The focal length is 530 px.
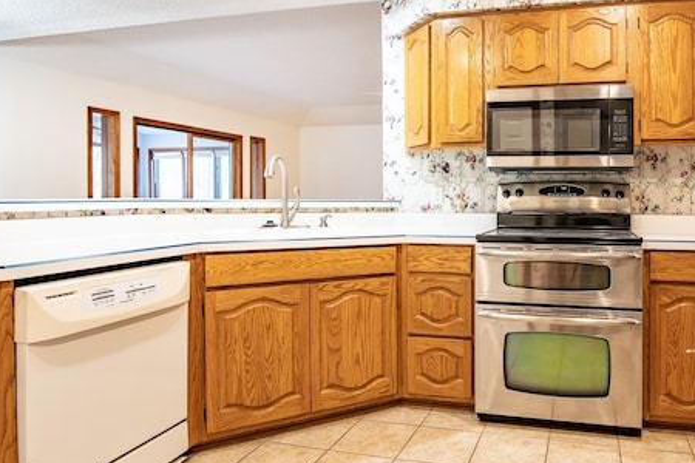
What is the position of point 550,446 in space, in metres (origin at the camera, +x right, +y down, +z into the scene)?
(0.84, 0.90, 2.14)

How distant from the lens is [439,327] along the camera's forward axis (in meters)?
2.56

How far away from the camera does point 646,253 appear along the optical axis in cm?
222

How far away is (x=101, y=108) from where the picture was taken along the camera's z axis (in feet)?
18.2

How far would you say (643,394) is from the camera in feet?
7.32

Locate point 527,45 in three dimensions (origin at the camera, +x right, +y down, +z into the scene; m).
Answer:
(0.93, -0.96, 2.68)

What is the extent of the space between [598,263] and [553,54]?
44.2 inches

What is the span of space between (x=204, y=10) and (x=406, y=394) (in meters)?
2.84

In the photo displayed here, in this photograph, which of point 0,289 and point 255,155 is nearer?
point 0,289

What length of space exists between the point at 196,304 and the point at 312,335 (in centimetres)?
52

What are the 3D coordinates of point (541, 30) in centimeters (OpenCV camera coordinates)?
(100, -104, 266)

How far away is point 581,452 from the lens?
207 centimetres

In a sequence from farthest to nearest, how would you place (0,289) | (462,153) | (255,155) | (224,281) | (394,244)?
1. (255,155)
2. (462,153)
3. (394,244)
4. (224,281)
5. (0,289)

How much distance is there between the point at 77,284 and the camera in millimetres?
1631

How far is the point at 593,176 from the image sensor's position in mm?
2749

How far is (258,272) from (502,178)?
152 cm

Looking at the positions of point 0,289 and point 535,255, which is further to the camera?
point 535,255

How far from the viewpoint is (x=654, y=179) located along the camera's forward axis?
273 cm

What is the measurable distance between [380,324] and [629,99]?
164 centimetres

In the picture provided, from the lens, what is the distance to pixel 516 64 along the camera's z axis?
269cm

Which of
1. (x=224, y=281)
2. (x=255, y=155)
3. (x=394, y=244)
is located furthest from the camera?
(x=255, y=155)

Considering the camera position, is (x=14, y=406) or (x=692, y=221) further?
(x=692, y=221)

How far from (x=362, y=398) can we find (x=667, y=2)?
8.03 ft
